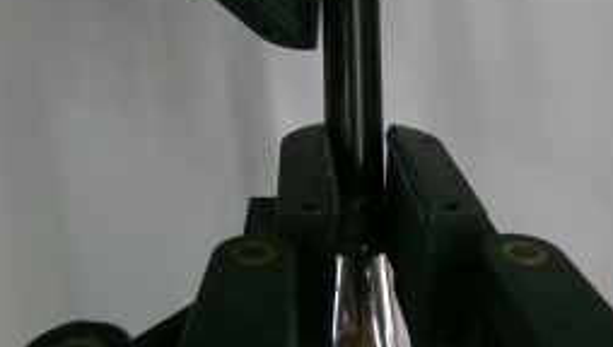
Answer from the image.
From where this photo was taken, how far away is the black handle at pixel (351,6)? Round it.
3 in
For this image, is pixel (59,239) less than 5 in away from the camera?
no
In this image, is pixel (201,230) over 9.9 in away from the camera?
no
